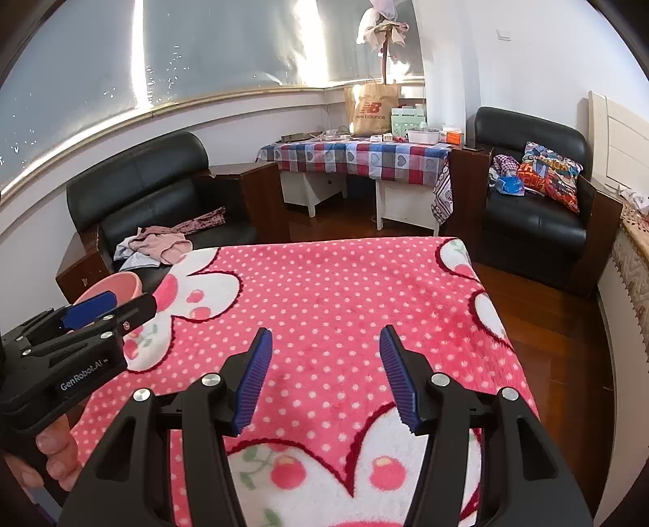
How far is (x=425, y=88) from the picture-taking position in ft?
4.145

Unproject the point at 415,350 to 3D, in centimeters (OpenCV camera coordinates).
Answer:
(9.4, 8.7, 24.0)

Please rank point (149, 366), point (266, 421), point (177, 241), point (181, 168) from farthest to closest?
point (181, 168)
point (177, 241)
point (149, 366)
point (266, 421)

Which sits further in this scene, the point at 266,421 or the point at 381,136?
the point at 381,136

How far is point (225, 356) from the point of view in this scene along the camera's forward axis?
258 mm

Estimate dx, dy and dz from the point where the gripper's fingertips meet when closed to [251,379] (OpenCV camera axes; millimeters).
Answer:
(-29, 5, -45)

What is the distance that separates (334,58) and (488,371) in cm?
236.6

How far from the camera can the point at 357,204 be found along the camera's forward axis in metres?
1.864

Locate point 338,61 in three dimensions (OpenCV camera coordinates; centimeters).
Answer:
(10.5, -176.3, 160.7)

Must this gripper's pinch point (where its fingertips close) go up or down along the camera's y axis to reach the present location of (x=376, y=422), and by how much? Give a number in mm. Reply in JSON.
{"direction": "down", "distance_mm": 98}

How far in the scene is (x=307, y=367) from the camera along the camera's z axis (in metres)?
0.242

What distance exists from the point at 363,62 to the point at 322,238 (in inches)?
60.22

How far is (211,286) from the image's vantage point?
0.366 meters

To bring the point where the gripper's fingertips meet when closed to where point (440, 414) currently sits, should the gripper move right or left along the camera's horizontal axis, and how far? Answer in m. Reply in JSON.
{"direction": "right", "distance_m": 0.033}

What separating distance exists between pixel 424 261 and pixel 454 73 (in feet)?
5.202

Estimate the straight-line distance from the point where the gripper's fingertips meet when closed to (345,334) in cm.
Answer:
15.1

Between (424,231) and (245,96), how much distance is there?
146.5 cm

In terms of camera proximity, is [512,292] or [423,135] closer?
[512,292]

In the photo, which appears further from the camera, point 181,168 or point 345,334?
point 181,168

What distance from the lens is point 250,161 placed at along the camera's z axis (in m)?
1.633

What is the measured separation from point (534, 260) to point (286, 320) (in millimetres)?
1145

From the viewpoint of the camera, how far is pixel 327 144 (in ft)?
4.363

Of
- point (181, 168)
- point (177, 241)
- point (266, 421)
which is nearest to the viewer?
point (266, 421)

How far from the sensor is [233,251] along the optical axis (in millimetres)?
425

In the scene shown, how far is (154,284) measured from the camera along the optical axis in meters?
0.652

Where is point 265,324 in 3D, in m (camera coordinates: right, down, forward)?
(-0.075, 0.070, 0.297)

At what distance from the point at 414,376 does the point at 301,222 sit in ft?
5.488
